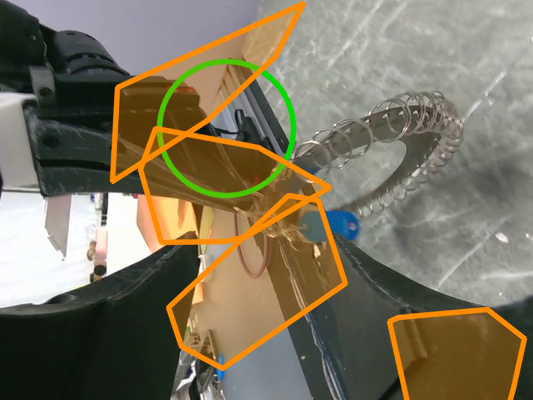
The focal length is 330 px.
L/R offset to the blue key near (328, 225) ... Right 43 millimeters.
